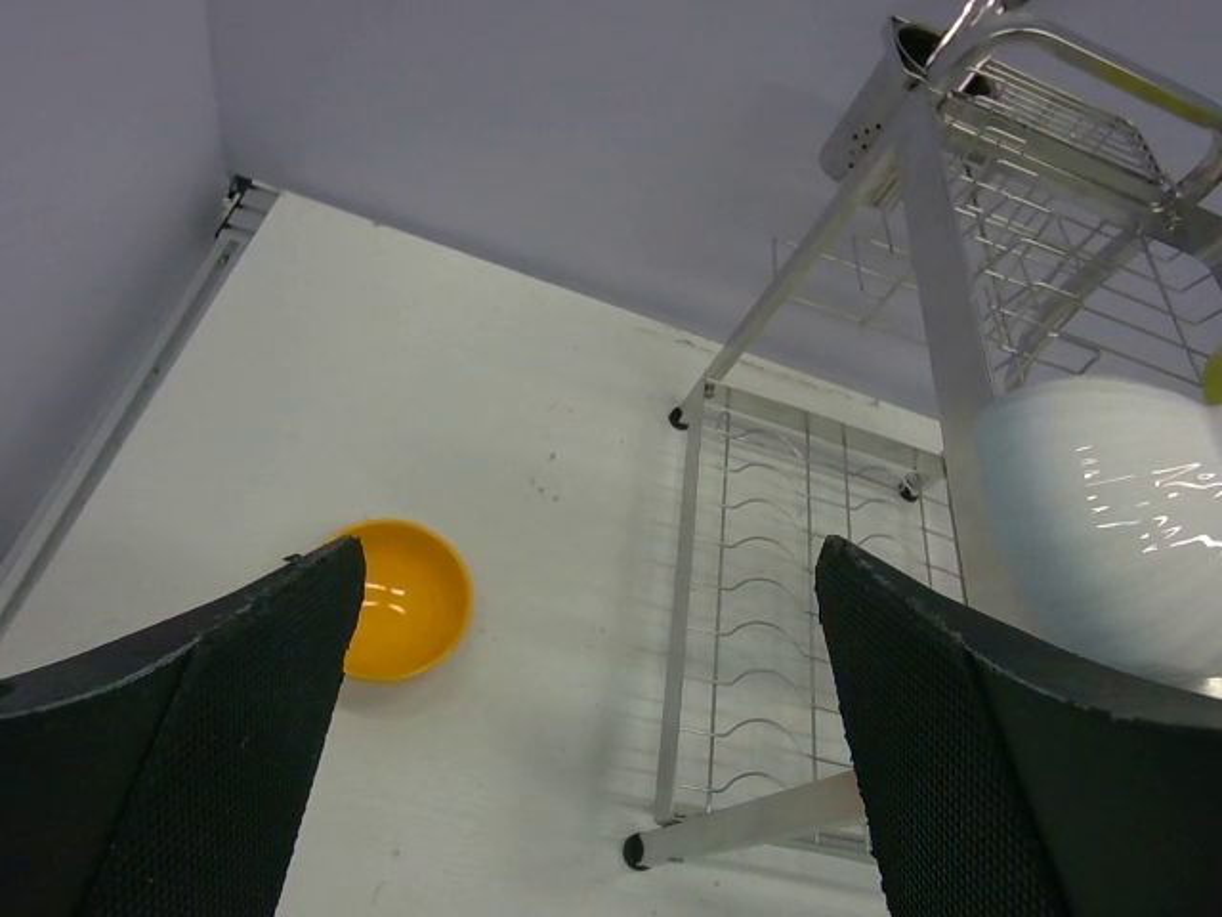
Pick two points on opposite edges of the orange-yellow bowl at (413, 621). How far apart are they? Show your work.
Physical size: about 10.4 cm
Opposite edges: (400, 520), (411, 674)
Size in pixels = sqrt((411 - 400)^2 + (674 - 520)^2) = 154 px
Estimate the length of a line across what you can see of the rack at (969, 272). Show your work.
Physical size: about 52.2 cm
Opposite edges: (680, 859), (1125, 59)
Size in pixels = sqrt((1125 - 680)^2 + (859 - 59)^2) = 915 px
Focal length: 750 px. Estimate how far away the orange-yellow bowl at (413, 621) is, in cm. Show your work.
Depth = focal length * physical size / size in pixels = 750 * 10.4 / 154 = 50.6 cm
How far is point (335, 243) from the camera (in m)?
0.693
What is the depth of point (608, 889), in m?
0.490
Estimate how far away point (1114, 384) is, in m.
0.247
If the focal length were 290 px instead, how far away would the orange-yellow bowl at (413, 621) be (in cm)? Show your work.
Depth = focal length * physical size / size in pixels = 290 * 10.4 / 154 = 19.6 cm
